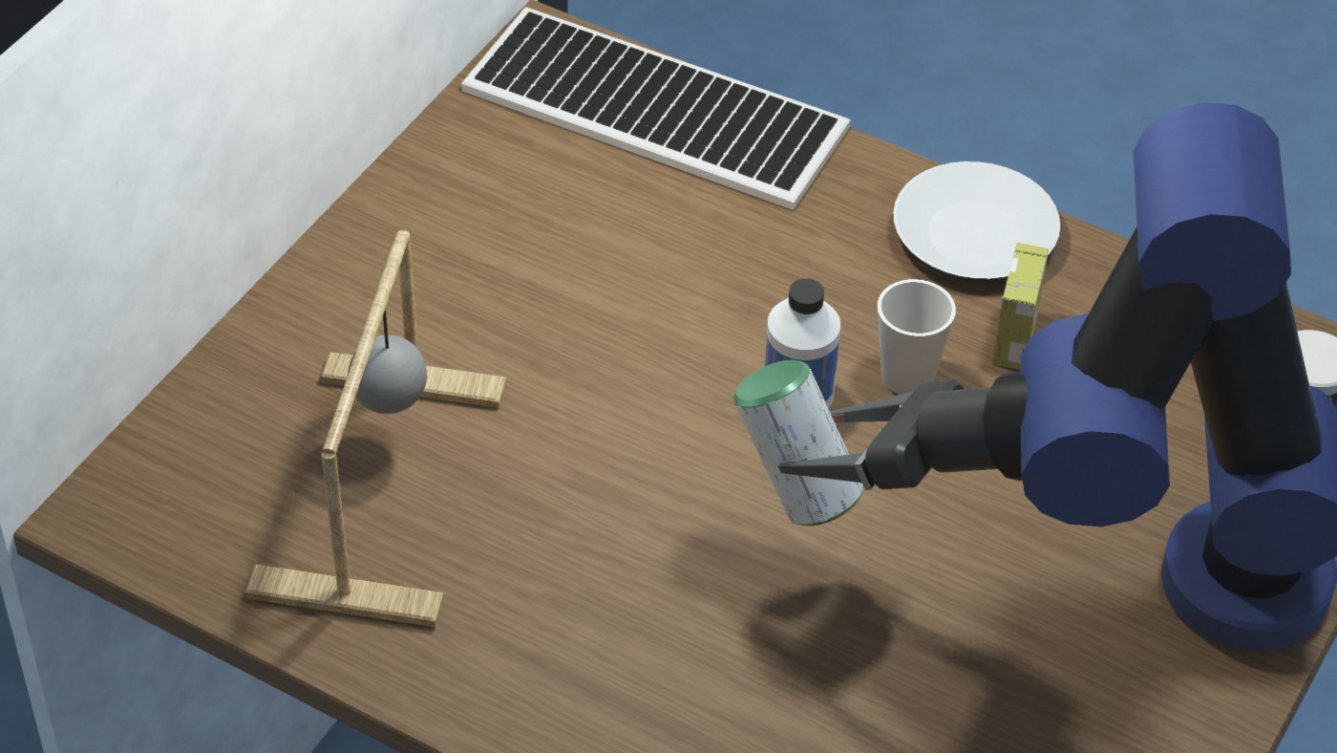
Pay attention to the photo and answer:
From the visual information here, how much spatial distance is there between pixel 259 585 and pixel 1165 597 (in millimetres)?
751

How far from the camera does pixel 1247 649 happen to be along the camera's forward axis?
7.340 feet

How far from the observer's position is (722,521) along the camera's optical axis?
2.323 meters

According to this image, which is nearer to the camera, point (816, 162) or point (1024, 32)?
point (816, 162)

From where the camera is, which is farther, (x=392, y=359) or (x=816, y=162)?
(x=816, y=162)

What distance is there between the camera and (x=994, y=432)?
2031 millimetres

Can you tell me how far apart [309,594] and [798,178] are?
2.139 feet

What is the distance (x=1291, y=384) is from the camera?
2063 mm

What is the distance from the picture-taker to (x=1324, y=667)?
10.318ft

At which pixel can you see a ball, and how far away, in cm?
(392,376), 227.7 cm

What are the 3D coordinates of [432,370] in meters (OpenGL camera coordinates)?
(-0.209, 0.005, -2.417)

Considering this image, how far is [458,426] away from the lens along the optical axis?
238.9cm

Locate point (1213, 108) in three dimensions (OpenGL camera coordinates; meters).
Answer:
(0.393, 0.193, -1.972)

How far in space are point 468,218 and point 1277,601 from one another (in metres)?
0.829

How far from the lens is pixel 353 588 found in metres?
2.252

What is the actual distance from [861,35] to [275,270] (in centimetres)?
155.1

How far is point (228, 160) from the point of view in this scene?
2371 mm

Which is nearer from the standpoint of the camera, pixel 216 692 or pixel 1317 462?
pixel 1317 462

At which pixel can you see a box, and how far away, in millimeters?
(1020, 304), 2386 millimeters
